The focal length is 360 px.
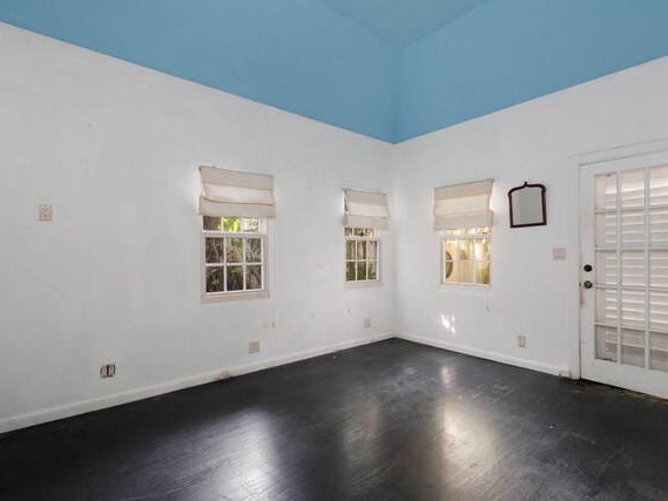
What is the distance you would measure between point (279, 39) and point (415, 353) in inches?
151

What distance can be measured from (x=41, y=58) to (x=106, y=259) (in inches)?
64.5

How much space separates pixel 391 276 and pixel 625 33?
3.60 metres

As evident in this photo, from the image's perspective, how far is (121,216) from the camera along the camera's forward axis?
10.4 ft

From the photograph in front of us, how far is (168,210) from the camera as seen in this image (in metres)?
3.39

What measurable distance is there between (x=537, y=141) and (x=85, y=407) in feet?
16.3

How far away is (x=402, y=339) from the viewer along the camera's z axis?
5.15 meters

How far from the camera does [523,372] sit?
3731mm

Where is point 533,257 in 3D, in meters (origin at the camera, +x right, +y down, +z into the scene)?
(2.18, 0.08, 3.82)

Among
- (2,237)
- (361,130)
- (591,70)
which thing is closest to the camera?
(2,237)

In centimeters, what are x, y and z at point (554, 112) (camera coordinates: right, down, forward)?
(229, -143, 362)

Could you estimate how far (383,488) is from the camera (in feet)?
6.40

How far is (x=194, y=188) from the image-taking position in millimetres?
3538

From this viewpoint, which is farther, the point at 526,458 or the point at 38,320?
the point at 38,320

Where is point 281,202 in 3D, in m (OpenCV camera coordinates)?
(-0.61, -0.56, 4.15)

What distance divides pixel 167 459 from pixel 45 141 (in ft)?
8.39

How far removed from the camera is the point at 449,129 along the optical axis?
4564 millimetres

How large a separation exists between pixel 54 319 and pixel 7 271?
18.8 inches

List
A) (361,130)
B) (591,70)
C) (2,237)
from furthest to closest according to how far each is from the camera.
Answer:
(361,130) > (591,70) > (2,237)

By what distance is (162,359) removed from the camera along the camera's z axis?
11.0 ft

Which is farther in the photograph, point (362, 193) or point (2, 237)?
point (362, 193)

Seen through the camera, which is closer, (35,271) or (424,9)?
(35,271)

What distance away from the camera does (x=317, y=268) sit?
446cm
